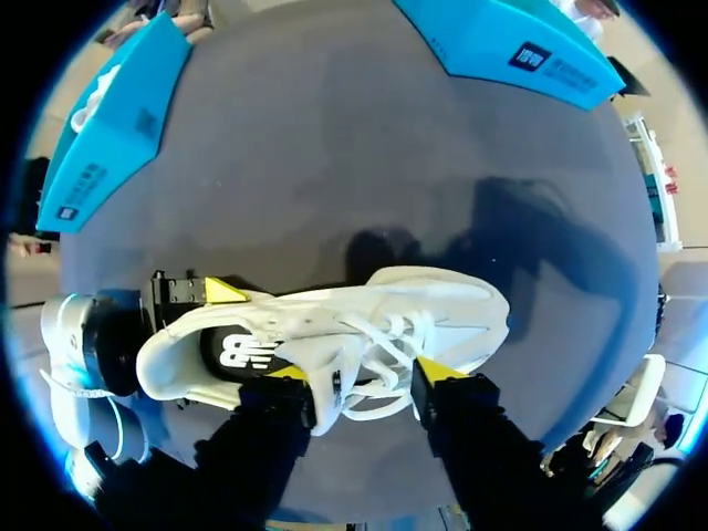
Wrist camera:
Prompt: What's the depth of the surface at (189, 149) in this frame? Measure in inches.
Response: 7.6 inches

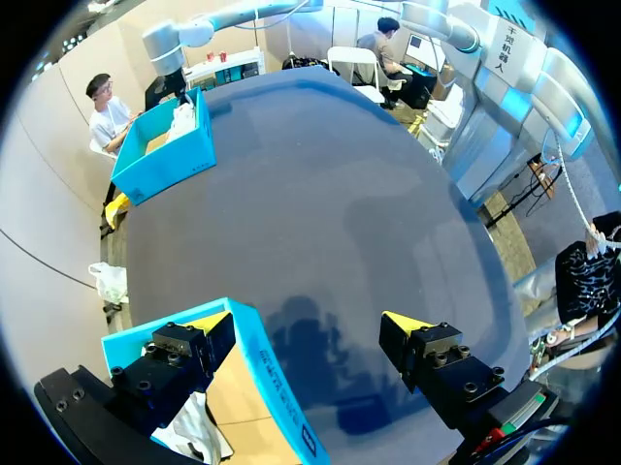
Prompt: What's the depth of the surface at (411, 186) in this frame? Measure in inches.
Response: 19.2 inches

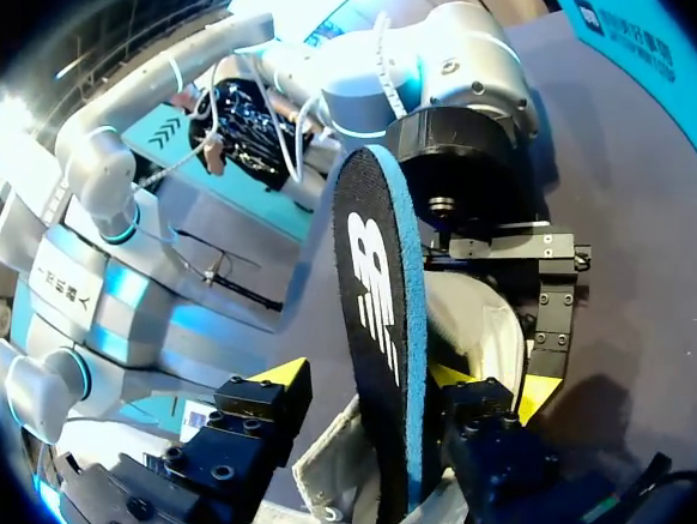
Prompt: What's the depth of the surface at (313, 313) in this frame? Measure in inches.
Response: 14.6 inches

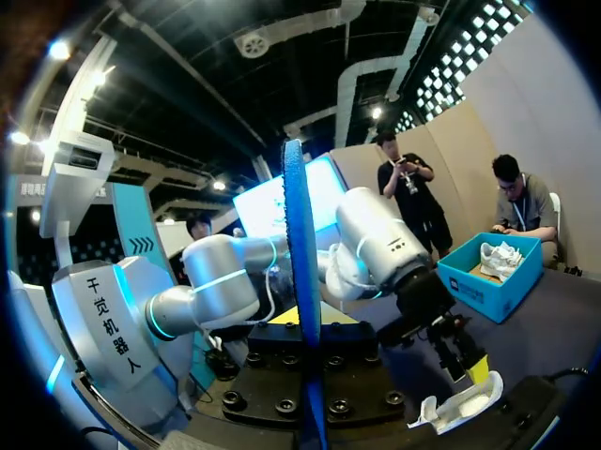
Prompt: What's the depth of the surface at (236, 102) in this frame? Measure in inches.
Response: 125.9 inches

